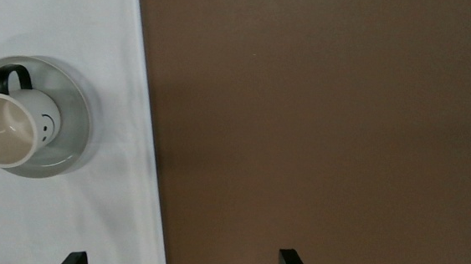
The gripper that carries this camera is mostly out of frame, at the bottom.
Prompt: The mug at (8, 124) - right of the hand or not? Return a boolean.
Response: False

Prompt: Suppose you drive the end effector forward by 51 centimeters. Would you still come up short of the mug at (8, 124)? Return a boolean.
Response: False

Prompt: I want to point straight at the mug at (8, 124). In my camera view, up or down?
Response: Up

